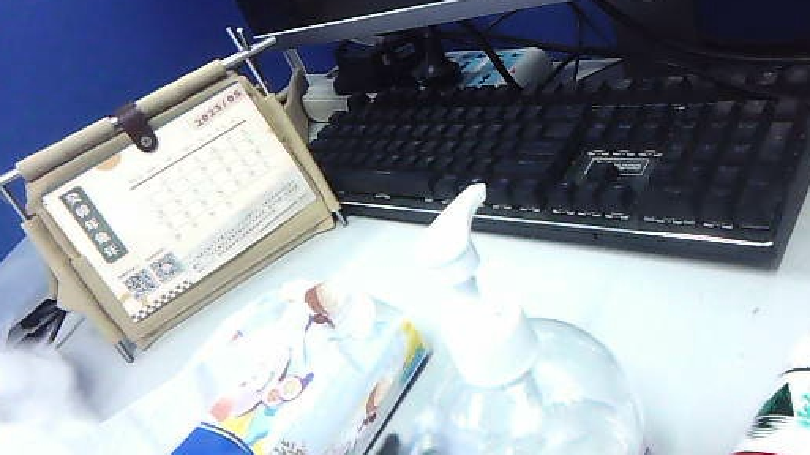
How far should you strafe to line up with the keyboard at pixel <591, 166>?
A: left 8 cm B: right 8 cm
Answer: B
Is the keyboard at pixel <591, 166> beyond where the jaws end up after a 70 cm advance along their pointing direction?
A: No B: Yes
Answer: A
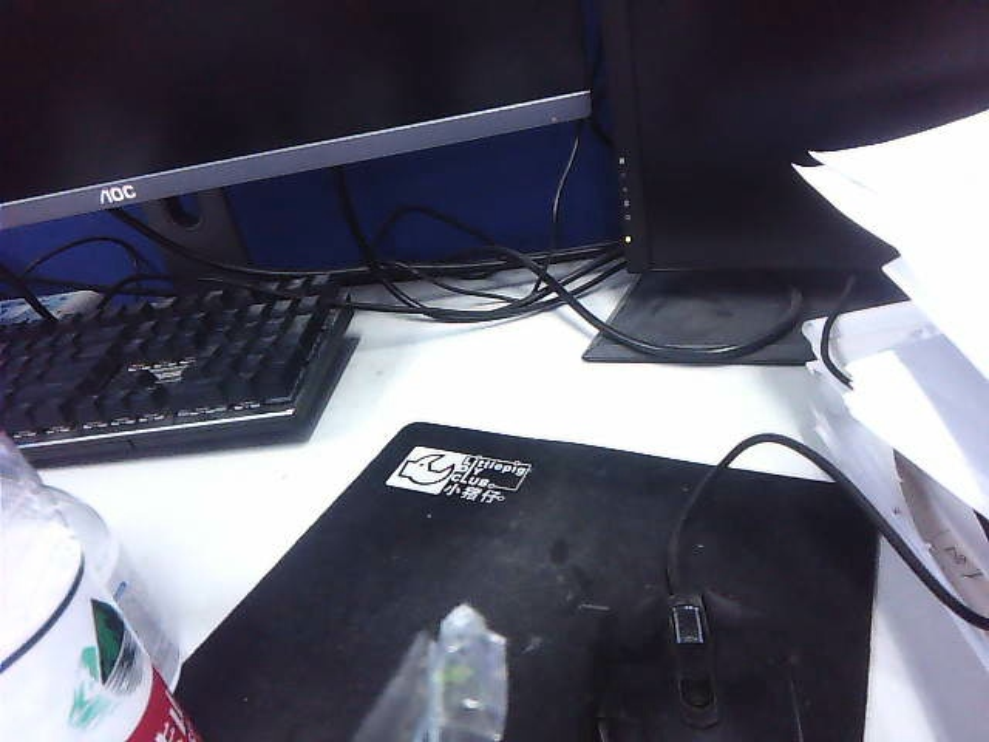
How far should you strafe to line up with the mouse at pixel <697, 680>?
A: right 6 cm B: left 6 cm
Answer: A
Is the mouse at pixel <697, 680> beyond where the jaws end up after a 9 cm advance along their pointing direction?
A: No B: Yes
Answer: A
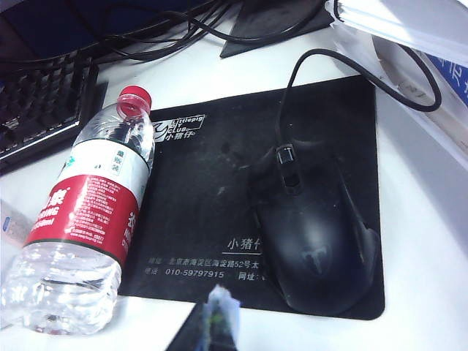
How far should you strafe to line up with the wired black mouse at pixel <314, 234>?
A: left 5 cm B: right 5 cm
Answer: B
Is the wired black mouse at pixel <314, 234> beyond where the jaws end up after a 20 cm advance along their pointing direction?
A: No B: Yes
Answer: A
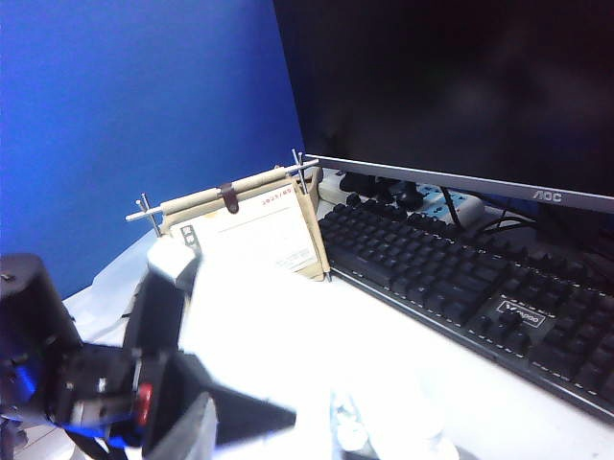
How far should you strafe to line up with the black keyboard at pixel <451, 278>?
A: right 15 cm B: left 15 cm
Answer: A
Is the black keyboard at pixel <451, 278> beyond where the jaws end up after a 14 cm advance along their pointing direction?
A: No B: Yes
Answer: B
